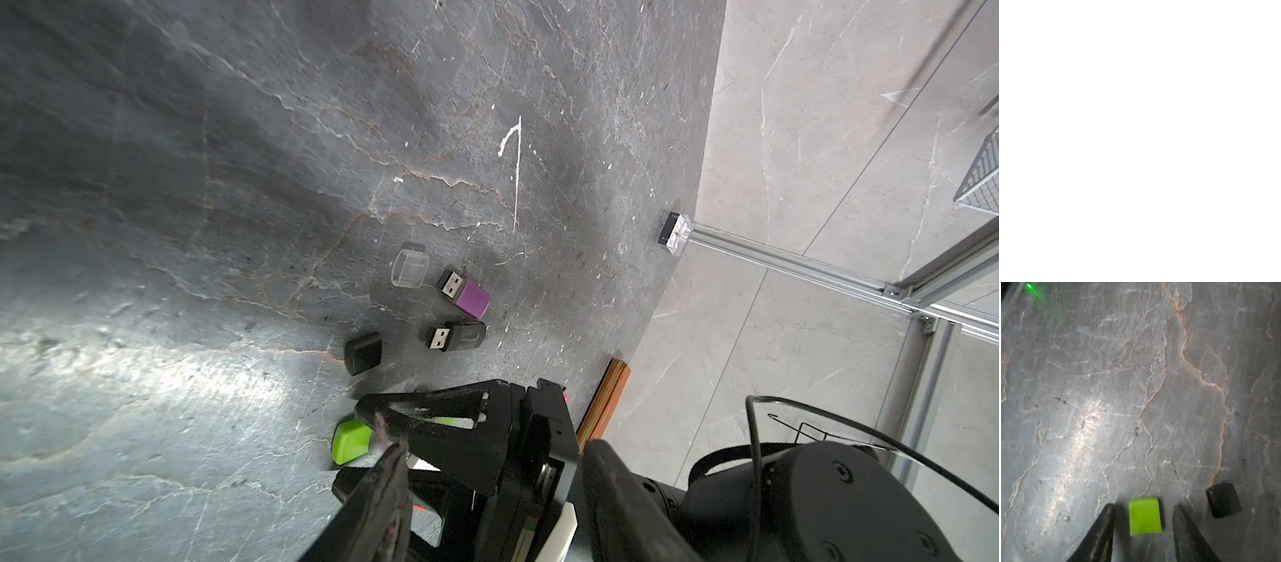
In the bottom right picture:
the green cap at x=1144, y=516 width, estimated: 2 cm
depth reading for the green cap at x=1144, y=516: 9 cm
